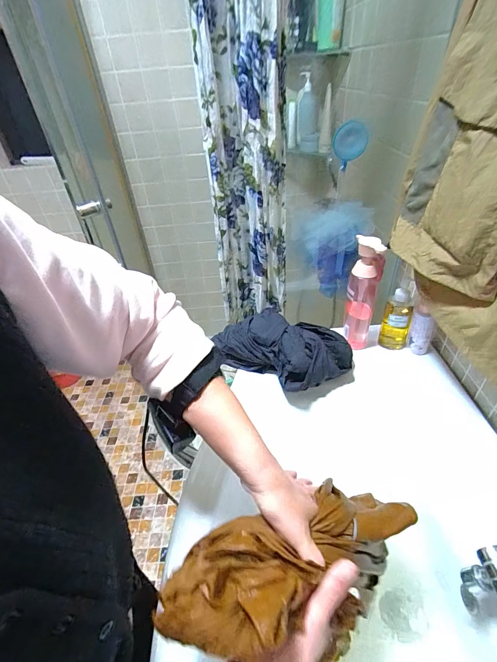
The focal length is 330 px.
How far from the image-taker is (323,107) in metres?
1.40

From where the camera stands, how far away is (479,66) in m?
0.41

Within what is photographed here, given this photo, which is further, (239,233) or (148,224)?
(148,224)

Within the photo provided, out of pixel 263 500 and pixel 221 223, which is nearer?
pixel 263 500

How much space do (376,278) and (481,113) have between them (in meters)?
0.28

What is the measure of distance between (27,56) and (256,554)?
1095 mm

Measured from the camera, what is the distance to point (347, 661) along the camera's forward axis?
431mm

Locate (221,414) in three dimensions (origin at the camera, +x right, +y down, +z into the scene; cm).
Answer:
(-2.8, 8.6, 33.9)

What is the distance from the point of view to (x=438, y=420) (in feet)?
2.01

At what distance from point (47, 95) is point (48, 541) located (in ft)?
3.27

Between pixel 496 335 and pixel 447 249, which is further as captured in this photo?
pixel 447 249

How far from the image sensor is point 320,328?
0.64 metres

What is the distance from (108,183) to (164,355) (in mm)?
1493

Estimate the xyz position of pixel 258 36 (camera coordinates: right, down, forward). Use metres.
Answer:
(0.015, -0.438, 0.485)

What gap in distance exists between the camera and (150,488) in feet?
4.75

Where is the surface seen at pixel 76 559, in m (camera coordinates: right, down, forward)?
(-0.125, 0.166, 0.237)

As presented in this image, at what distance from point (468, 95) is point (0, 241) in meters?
0.55

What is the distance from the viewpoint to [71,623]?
9.45 inches

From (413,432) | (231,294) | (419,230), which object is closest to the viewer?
(419,230)

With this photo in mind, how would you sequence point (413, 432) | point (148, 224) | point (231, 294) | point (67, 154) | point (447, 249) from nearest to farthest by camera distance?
1. point (447, 249)
2. point (413, 432)
3. point (231, 294)
4. point (67, 154)
5. point (148, 224)

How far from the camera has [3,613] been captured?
18.6 centimetres

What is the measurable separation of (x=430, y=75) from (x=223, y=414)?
837mm

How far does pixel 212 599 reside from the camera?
255 mm
